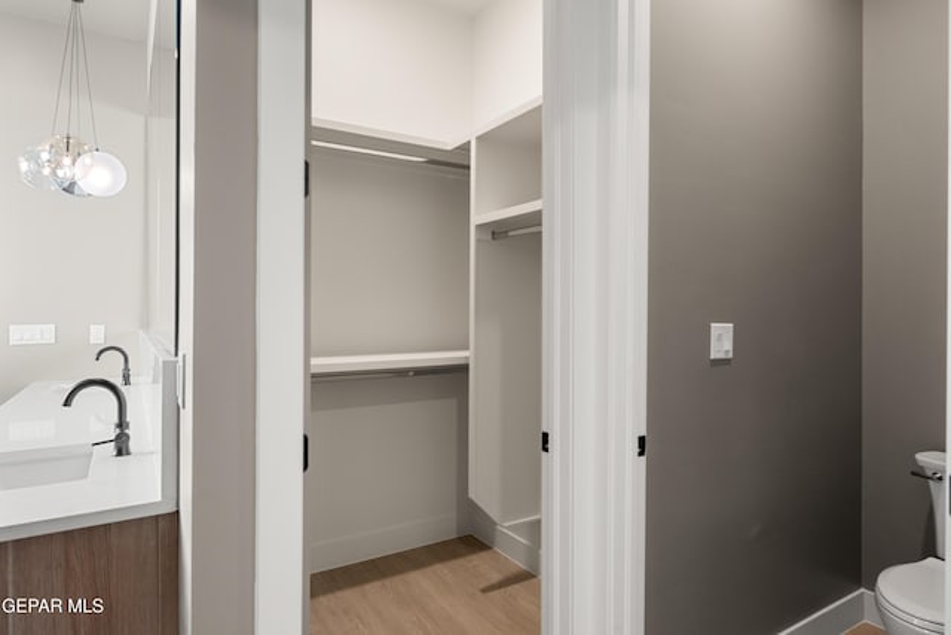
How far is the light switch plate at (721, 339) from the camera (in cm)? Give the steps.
Endpoints: (722, 322), (721, 360)
Real size: about 10.7 cm
Apparent size = sqrt((722 - 721)^2 + (360 - 322)^2) = 38 px
Focal length: about 560 px
Distance from the camera = focal length * real size / apparent size = 560 * 10.7 / 38 = 157.7 cm
